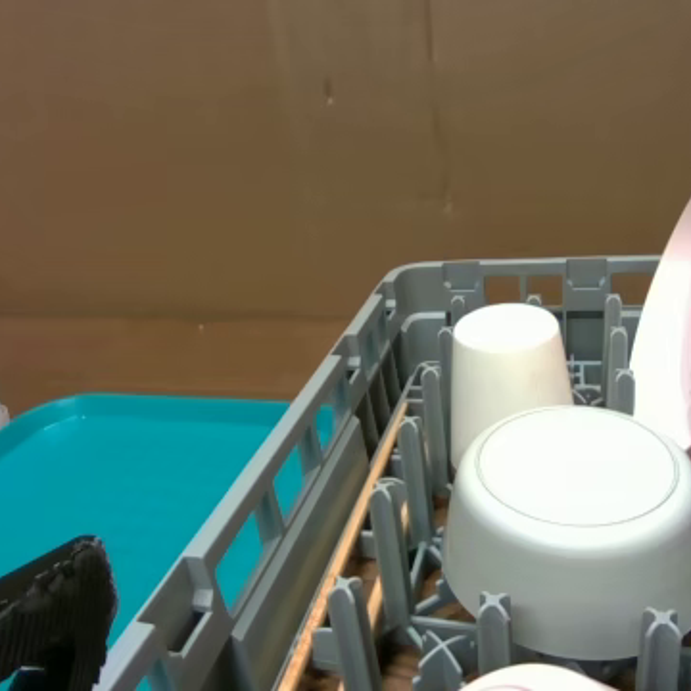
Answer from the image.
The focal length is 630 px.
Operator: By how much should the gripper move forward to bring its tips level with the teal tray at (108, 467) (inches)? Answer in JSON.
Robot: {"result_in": 12.2}
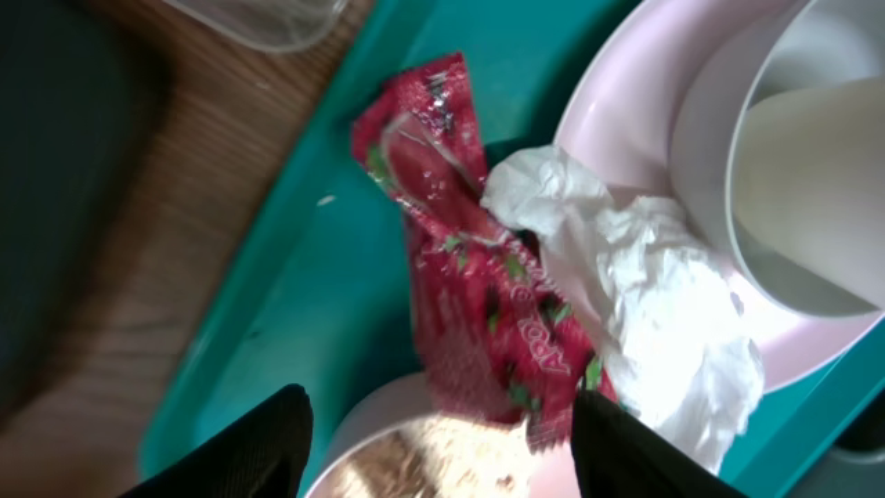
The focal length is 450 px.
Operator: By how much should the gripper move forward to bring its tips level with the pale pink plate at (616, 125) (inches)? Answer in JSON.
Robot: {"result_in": 4.2}
